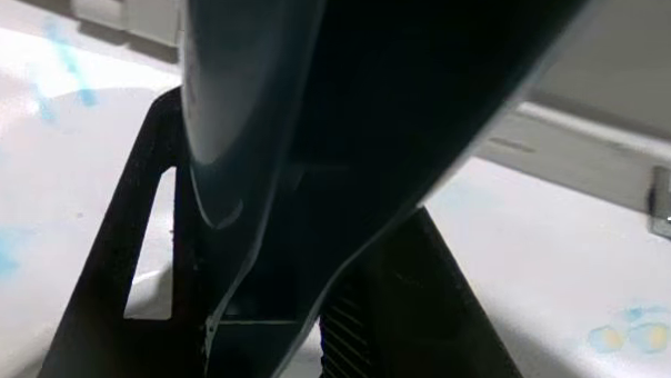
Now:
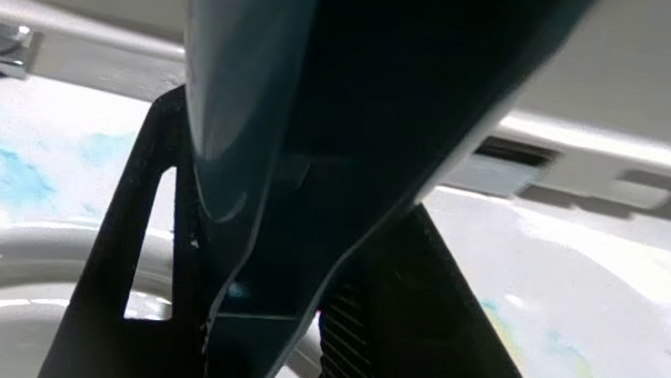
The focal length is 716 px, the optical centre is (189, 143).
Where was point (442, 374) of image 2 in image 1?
on the gripper
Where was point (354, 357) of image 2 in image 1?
on the gripper
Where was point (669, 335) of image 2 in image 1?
out of view
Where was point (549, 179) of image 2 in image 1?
out of view
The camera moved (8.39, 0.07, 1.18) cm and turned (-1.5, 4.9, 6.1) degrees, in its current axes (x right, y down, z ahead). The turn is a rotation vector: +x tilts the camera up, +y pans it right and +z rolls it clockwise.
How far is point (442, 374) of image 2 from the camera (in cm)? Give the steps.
Same point in image 1: it moves with the camera, so can't triangulate
Depth by eye ~ 7.8 cm
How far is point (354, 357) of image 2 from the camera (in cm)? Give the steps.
Same point in image 1: it moves with the camera, so can't triangulate
Depth by eye ~ 8.8 cm
